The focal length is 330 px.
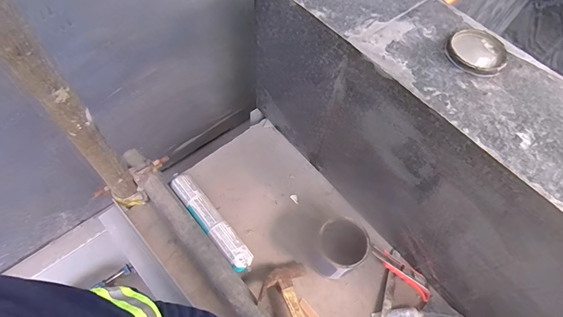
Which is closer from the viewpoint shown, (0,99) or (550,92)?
(550,92)

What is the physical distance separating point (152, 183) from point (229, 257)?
0.253 m

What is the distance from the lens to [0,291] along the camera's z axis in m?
0.216

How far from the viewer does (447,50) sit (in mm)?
502

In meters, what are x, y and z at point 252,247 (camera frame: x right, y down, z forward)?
(-0.067, 0.205, 0.773)

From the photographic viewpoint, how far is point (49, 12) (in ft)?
2.019

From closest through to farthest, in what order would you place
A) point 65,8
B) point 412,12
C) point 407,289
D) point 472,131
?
point 472,131, point 412,12, point 65,8, point 407,289

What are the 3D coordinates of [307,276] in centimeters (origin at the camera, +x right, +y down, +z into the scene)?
(5.8, 26.2, 73.9)

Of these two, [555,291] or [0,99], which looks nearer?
[555,291]

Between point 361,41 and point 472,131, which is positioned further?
point 361,41

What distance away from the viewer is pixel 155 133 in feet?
3.540

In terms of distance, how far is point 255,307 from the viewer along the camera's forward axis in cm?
64.7

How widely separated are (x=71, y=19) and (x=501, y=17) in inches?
58.40

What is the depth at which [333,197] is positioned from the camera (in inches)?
32.49

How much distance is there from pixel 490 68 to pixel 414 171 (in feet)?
0.613

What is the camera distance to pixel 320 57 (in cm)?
57.9

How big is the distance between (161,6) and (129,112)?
0.310m

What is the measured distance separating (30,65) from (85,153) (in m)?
0.212

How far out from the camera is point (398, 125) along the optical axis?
1.723 ft

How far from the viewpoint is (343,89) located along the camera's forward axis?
58.3 centimetres

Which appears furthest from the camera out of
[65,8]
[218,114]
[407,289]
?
[218,114]

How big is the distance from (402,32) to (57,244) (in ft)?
4.002

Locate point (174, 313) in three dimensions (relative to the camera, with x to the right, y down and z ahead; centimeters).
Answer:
(-12.7, 18.4, 39.5)
